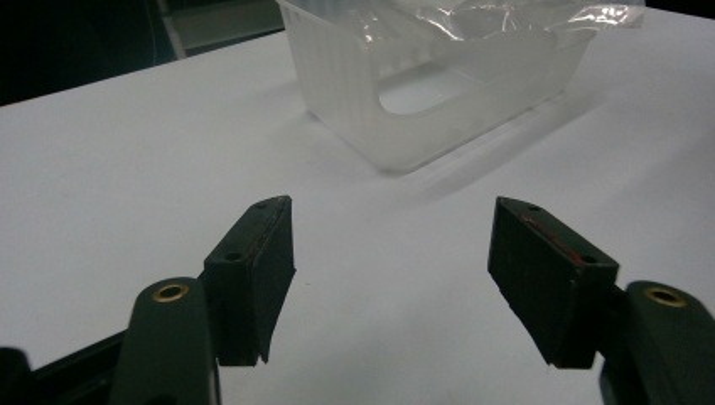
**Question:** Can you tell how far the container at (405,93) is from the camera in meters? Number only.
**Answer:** 0.342

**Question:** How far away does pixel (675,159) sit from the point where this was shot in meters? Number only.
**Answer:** 0.268

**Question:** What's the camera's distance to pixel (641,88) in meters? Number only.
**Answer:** 0.344

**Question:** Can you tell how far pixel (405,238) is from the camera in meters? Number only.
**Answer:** 0.218

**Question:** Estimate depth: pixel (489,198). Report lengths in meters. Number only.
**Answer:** 0.241

